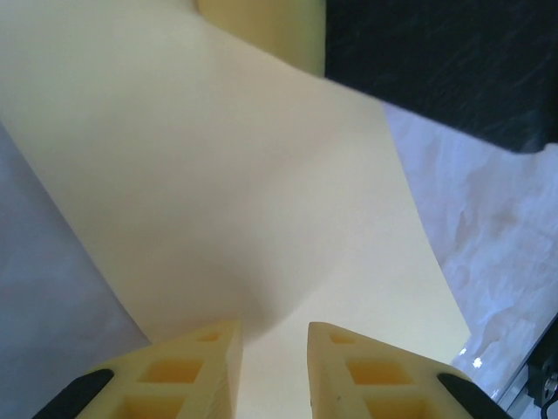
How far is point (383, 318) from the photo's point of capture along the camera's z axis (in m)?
0.145

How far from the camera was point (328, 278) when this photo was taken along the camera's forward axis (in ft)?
0.393

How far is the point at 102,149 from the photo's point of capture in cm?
7.2

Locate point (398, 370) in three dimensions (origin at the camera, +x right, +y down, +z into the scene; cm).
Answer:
(2.5, 3.2, 6.8)

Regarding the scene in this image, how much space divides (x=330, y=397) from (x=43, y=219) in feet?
0.217

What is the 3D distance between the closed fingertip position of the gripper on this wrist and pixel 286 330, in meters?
0.022

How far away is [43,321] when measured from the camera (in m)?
0.074

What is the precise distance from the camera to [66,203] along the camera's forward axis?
71 millimetres

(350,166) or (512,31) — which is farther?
(350,166)

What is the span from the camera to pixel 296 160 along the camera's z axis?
10.0 cm

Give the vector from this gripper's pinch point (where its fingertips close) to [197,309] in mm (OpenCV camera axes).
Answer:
(-22, -8, 0)

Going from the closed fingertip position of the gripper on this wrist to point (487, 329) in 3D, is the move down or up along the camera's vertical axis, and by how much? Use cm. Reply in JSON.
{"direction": "down", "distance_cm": 3.9}

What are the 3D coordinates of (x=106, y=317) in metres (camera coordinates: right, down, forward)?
(-0.040, 0.025, 0.081)

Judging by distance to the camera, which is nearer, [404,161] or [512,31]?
[512,31]

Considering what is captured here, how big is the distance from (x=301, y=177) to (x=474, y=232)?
0.118 m

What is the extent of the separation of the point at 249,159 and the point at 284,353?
0.068m

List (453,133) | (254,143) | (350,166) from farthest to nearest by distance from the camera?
(453,133) → (350,166) → (254,143)

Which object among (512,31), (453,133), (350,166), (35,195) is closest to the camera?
(512,31)

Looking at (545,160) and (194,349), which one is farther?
(545,160)

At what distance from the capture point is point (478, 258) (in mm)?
181

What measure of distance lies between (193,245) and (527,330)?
0.282 m

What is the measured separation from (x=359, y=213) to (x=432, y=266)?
0.203 feet

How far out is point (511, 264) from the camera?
0.208 m

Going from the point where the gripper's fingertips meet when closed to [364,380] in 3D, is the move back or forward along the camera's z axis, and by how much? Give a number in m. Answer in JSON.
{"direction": "back", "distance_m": 0.021}

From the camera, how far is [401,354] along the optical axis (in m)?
0.071

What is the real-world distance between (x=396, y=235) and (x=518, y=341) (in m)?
0.198

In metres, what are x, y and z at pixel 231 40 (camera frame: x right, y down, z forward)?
(-0.010, -0.041, 0.081)
